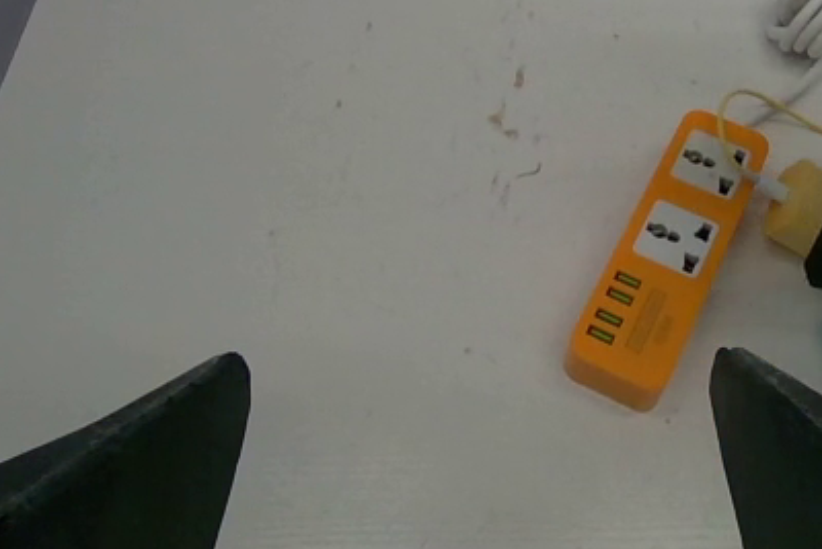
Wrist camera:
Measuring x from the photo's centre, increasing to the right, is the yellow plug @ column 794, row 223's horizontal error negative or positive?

positive

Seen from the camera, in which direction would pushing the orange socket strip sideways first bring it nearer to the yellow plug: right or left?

right

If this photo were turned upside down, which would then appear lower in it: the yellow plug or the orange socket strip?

the yellow plug

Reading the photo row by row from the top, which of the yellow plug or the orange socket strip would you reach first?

the yellow plug

